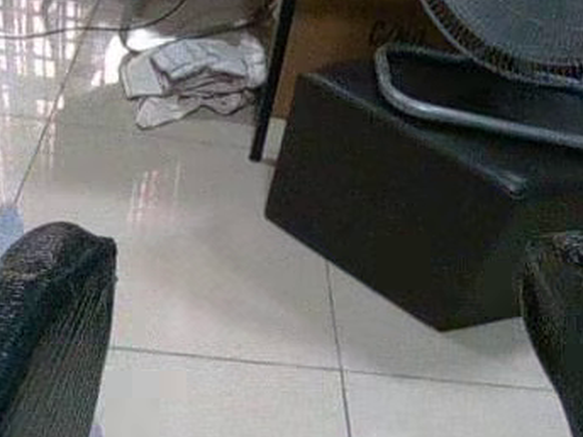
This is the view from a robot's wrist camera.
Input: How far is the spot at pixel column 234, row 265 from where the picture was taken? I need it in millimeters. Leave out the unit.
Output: 1091
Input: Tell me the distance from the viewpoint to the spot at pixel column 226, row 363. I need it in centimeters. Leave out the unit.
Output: 95.1
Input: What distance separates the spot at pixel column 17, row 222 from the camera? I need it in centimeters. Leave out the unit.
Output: 61.8
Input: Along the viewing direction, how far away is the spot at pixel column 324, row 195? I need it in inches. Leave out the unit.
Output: 42.4
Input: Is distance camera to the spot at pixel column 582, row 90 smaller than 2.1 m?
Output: Yes.
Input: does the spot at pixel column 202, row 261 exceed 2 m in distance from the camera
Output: No.
